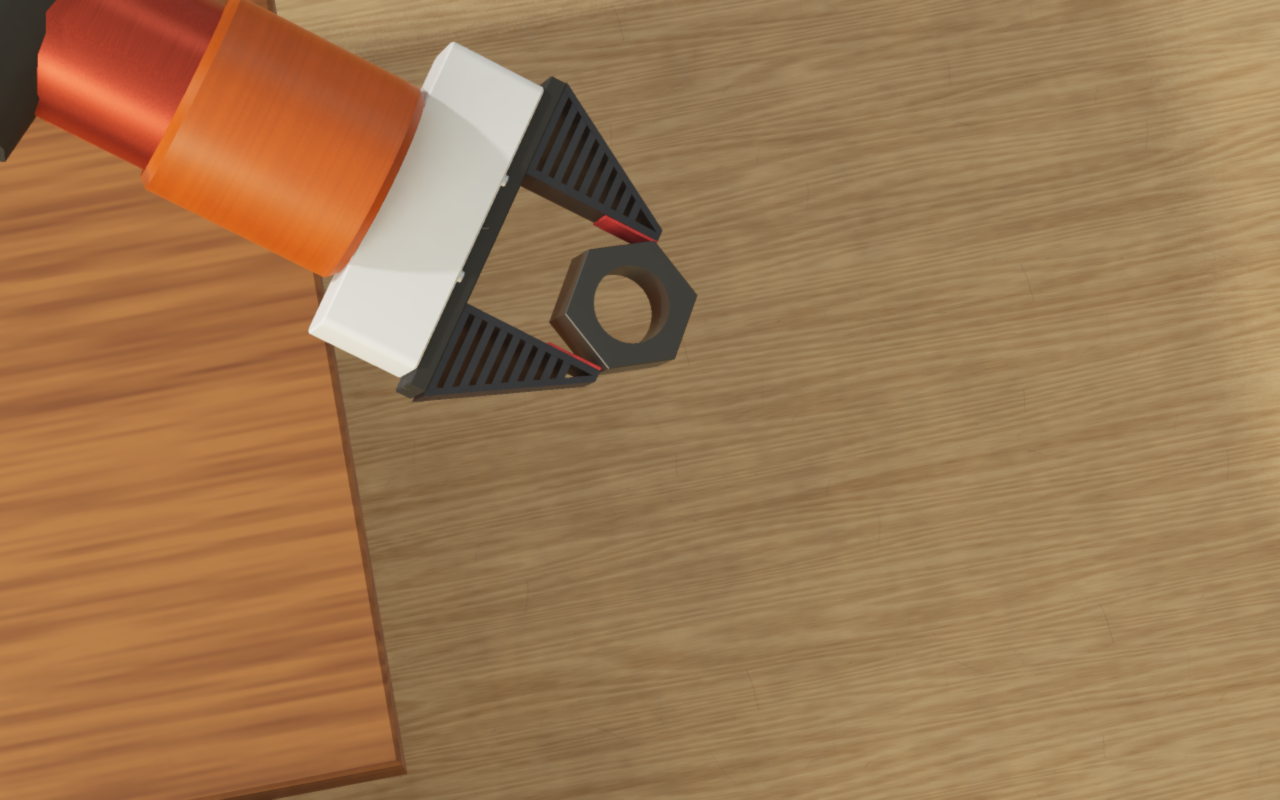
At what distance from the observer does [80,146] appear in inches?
50.92

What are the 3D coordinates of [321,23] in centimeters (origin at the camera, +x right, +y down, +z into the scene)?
(-20.7, -24.5, 202.8)

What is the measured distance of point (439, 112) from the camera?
3.194 ft

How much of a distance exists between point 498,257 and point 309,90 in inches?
41.09

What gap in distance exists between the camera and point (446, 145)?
973 mm

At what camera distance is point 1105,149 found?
200.4 cm

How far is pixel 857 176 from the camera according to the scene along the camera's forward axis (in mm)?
2000

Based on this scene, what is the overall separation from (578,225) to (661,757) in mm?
345

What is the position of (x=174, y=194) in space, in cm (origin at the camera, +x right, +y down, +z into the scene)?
(-14.3, -6.3, 95.5)

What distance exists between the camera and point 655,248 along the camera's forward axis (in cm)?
99.2

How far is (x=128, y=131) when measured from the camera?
3.096 feet

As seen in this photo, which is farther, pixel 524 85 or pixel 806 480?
pixel 806 480

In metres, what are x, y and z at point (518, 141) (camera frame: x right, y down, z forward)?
(-0.038, -0.081, 0.980)

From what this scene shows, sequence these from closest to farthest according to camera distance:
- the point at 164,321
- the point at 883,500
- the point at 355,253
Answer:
1. the point at 355,253
2. the point at 164,321
3. the point at 883,500

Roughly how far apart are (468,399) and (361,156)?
1022 mm

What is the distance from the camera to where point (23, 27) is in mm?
924

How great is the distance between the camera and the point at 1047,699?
1.91m

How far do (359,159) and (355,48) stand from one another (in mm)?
1095

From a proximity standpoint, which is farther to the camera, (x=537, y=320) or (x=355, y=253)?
(x=537, y=320)

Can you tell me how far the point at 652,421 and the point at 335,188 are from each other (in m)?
1.02

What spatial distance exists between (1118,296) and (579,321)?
104.8 cm

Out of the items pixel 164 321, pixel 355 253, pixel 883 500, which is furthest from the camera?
pixel 883 500

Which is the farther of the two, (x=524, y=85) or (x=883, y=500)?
(x=883, y=500)
